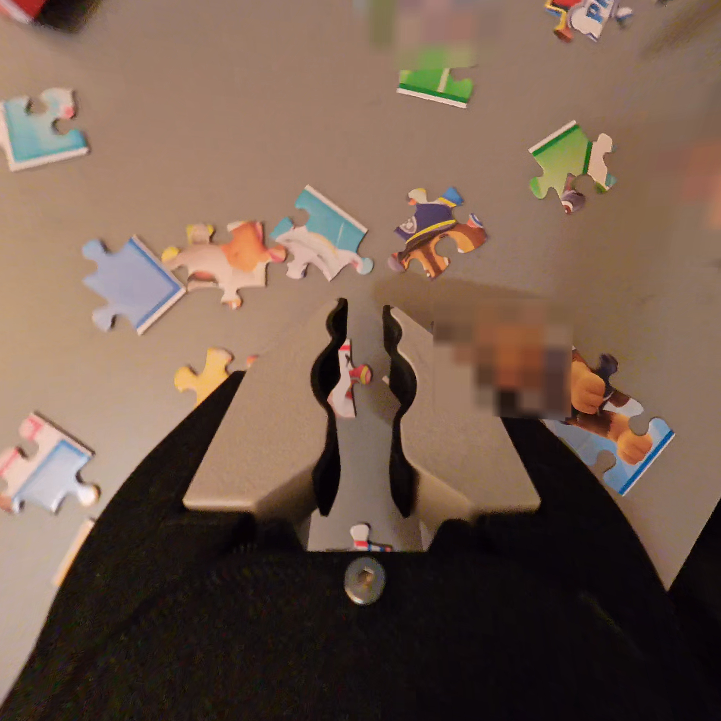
Depth estimate for the spot at pixel (199, 368), please.
(A) 29.9 cm
(B) 17.5 cm
B
Please tell me the depth of the spot at pixel (179, 369) as seen from the camera.
(A) 17.4 cm
(B) 28.0 cm
A
depth of the spot at pixel (396, 295)
(A) 9.4 cm
(B) 17.5 cm
(C) 60.7 cm
(D) 32.6 cm
B
Guess how far the spot at pixel (572, 196) is from the lens.
(A) 11.9 cm
(B) 25.2 cm
(C) 36.6 cm
(D) 17.3 cm
D
Depth to the spot at pixel (309, 280), please.
(A) 17.5 cm
(B) 2.7 cm
(C) 5.0 cm
(D) 9.4 cm
A
Is the spot at pixel (625, 28) more than 30 cm from where the picture was taken?
(A) Yes
(B) No
B
So how far away from us is the spot at pixel (676, 406) in this picture?
(A) 17.7 cm
(B) 27.8 cm
A
Distance, the spot at pixel (625, 28) to the spot at pixel (309, 280)?
(A) 90.5 cm
(B) 44.1 cm
(C) 21.5 cm
C
